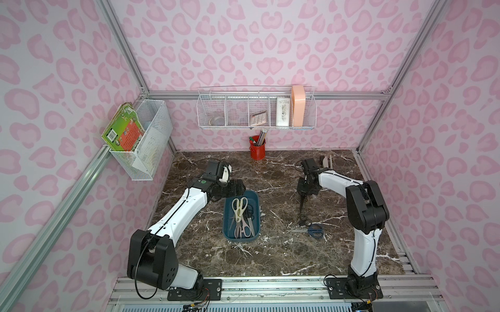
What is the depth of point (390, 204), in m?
1.009
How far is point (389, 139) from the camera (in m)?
1.025
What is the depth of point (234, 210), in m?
0.946
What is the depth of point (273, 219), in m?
0.937
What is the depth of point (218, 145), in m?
1.252
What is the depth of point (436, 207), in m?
0.762
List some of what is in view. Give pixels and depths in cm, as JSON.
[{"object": "white card pack", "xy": [283, 104], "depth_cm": 93.4}, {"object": "clear tape roll", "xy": [216, 121], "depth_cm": 94.5}, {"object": "blue handled scissors", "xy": [304, 225], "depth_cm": 91.8}, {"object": "pens in cup", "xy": [262, 136], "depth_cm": 113.9}, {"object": "pink box on shelf", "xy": [298, 97], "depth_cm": 82.6}, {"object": "small pink calculator", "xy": [258, 118], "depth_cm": 96.1}]
